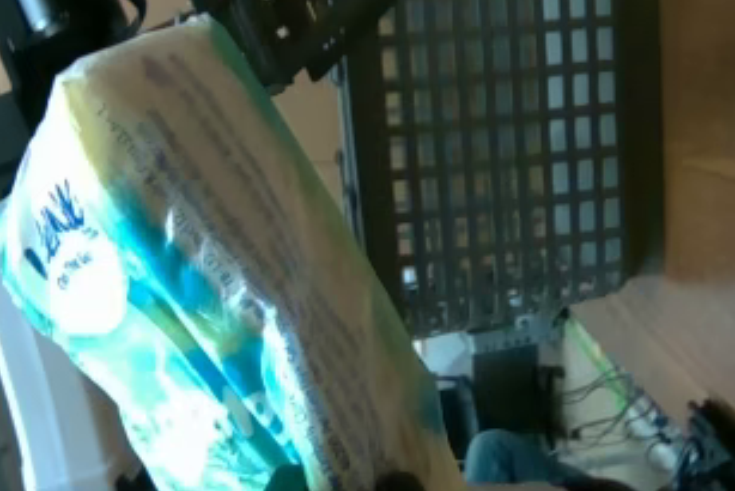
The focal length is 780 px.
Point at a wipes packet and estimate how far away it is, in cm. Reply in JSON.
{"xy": [187, 271], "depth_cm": 8.8}
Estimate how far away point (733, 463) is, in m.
0.539
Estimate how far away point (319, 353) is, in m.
0.090
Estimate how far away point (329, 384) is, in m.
0.090
